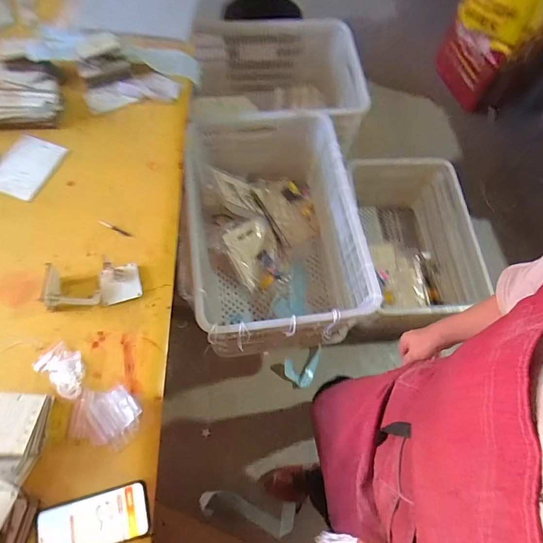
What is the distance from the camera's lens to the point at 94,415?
2.014 ft

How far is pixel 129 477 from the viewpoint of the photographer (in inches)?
22.87

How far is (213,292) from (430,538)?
0.933 meters

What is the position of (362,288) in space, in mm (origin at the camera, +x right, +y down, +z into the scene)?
(231, 43, 912)

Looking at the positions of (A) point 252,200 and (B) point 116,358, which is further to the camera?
(A) point 252,200

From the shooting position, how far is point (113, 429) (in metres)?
0.607

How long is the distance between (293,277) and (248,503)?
0.760 metres

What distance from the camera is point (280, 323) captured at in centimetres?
78.1

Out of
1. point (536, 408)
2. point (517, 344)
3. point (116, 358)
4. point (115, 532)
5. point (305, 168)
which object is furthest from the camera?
point (305, 168)

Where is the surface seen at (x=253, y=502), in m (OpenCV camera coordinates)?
(-0.060, 0.766, 1.189)

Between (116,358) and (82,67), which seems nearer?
(116,358)

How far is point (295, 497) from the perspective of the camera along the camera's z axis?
3.731 ft

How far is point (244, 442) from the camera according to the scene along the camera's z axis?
126.4 cm

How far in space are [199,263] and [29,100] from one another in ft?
1.914

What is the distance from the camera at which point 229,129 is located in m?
1.053

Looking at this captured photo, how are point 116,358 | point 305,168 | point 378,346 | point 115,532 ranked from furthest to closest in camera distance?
point 378,346
point 305,168
point 116,358
point 115,532

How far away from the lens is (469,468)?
0.263 metres

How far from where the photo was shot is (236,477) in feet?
3.997

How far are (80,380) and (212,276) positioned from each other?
1.894 feet

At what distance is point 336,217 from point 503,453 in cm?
80.8

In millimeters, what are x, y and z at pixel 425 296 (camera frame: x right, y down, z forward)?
(588, 97, 1373)

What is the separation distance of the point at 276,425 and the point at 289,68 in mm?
1301

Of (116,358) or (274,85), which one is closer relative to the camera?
(116,358)
